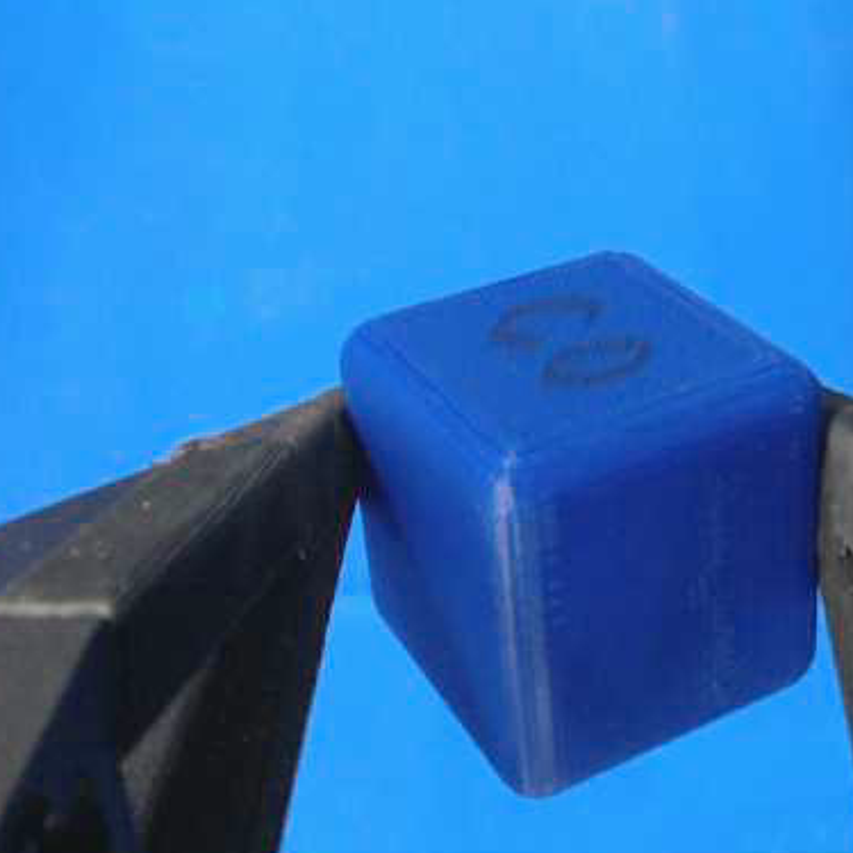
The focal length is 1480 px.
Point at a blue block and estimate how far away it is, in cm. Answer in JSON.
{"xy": [597, 453], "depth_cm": 13.9}
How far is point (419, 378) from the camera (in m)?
0.152
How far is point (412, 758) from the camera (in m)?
0.383
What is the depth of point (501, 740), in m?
0.152
